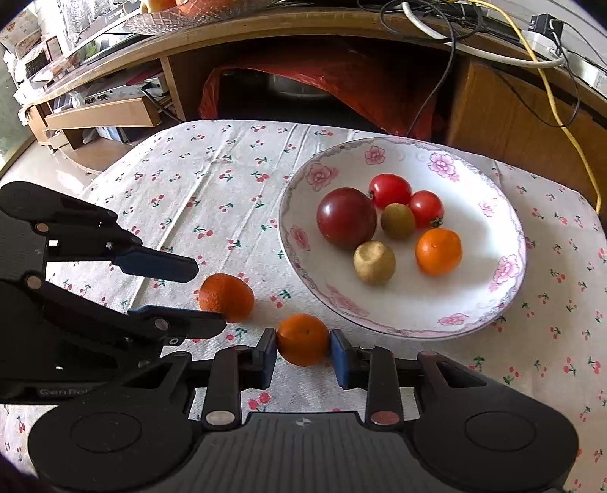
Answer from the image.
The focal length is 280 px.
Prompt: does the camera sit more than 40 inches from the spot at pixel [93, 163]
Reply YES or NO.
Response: NO.

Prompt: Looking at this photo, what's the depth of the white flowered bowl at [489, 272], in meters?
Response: Roughly 0.169 meters.

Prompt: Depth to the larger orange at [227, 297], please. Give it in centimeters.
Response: Roughly 16.2 centimeters.

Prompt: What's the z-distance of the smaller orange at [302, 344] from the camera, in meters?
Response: Roughly 0.134 meters.

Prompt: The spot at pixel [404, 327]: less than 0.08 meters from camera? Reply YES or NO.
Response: NO.

